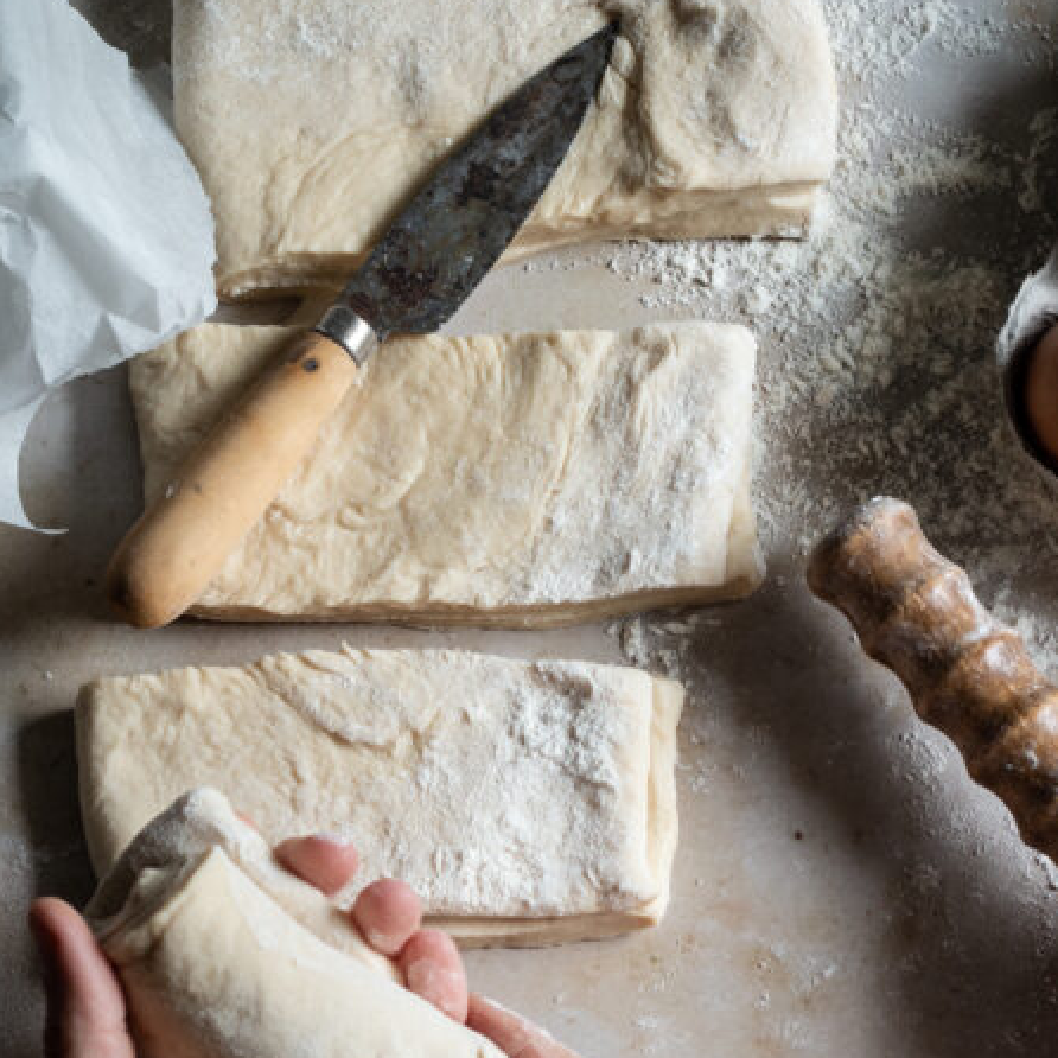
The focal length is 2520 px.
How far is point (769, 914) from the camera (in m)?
0.60
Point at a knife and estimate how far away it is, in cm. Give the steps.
Location: (354, 330)
Edges: (122, 610), (615, 27)
Span in pixels = sqrt((615 - 122)^2 + (610 - 27)^2) = 764 px
Physical span: about 18.1 cm
Distance from the camera = focal length * physical span / span in pixels = 2520 * 18.1 / 764 = 59.7 cm
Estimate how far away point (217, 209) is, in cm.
61.3
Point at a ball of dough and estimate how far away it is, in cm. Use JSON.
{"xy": [302, 1030], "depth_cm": 50.4}
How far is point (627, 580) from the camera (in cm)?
59.8
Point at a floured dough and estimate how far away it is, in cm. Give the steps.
Location: (468, 29)
Edges: (174, 72), (829, 58)
Span in pixels = sqrt((829 - 174)^2 + (72 - 58)^2) = 655 px
Physical span: about 16.0 cm
Distance from the camera = focal length * physical span / span in pixels = 2520 * 16.0 / 655 = 61.6 cm
